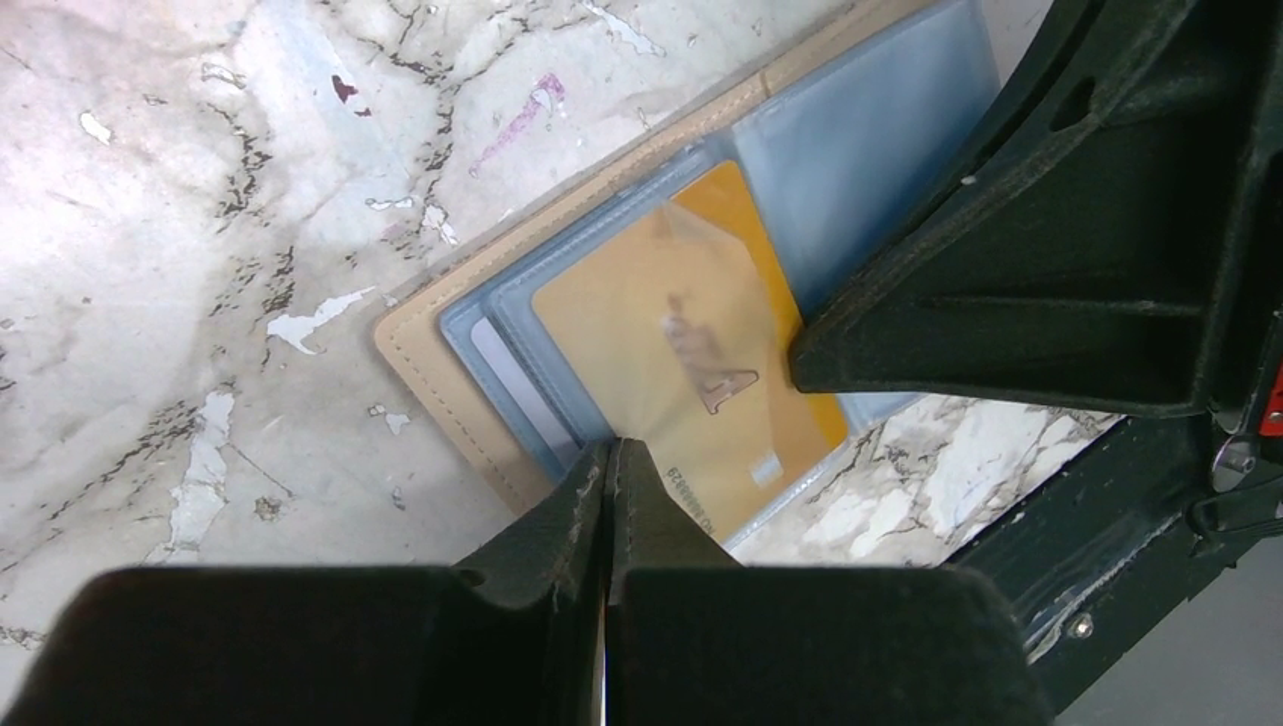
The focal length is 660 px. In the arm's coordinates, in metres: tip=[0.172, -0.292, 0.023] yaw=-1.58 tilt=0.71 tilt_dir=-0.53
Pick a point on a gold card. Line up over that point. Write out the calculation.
Gold card: at (671, 318)
Where the gripper would land: (597, 435)
Gap right in the picture ≈ 0.014 m
Gap up in the picture ≈ 0.030 m
Picture right, in the arm's axes = (cos(yaw), sin(yaw)) = (cos(-1.58), sin(-1.58)) = (-0.009, -1.000)
Picture up, in the arm's axes = (-sin(yaw), cos(yaw)) = (1.000, -0.009)
Move = gap right · picture right + gap up · picture up = 0.014 · (-0.009, -1.000) + 0.030 · (1.000, -0.009) = (0.030, -0.014) m
Goal = tip + move = (0.172, -0.292) + (0.030, -0.014) = (0.202, -0.306) m
Distance to move = √(0.030² + (-0.014)²) = 0.033 m
Lined up to begin with (within 0.02 m)? 0.033 ≥ 0.02, so no
